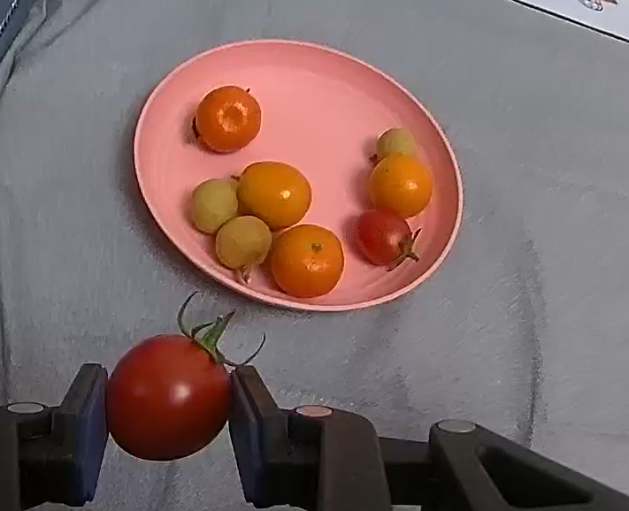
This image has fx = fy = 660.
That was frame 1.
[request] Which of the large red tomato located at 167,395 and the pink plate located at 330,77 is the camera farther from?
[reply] The pink plate
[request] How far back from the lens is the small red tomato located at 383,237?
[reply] ~37.5 cm
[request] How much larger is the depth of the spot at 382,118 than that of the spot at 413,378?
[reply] ~8.2 cm
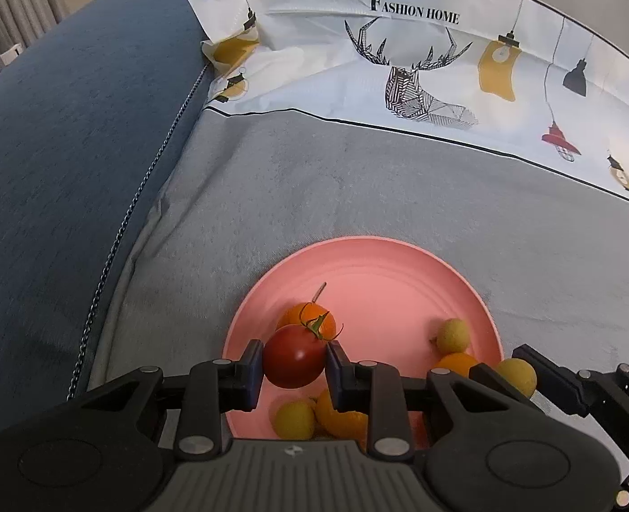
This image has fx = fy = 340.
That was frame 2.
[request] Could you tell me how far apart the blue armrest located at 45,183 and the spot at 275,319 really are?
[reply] ~18.4 cm
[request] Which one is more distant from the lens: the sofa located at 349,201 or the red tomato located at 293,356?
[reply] The sofa
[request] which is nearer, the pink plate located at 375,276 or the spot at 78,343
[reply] The spot at 78,343
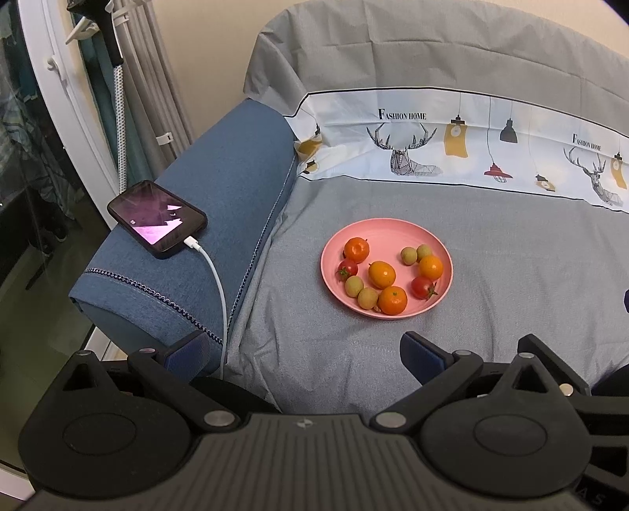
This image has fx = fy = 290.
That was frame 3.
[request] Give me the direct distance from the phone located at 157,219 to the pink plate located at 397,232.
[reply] ~37.2 cm
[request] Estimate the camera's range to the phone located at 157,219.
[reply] ~32.2 cm
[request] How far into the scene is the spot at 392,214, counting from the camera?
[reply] ~53.7 cm
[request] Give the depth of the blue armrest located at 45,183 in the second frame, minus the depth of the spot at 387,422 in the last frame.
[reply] 9.8 cm
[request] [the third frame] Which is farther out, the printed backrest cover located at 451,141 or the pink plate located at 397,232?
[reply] The printed backrest cover
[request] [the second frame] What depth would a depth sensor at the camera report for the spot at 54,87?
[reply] ~17.0 cm
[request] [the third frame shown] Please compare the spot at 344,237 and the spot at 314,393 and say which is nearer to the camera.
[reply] The spot at 314,393
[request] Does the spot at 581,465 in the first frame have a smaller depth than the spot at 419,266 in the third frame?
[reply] Yes
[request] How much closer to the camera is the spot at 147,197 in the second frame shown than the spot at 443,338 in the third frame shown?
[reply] 7.0 cm
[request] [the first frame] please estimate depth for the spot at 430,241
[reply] ~39.0 cm
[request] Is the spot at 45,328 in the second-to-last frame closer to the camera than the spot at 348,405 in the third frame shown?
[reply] Yes
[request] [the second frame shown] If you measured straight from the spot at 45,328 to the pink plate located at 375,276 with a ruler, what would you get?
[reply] ~23.7 cm
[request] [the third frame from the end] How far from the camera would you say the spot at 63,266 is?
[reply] ~33.3 cm
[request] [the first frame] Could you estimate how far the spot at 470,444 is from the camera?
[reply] ~9.9 cm
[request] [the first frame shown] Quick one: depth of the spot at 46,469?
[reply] ~9.3 cm
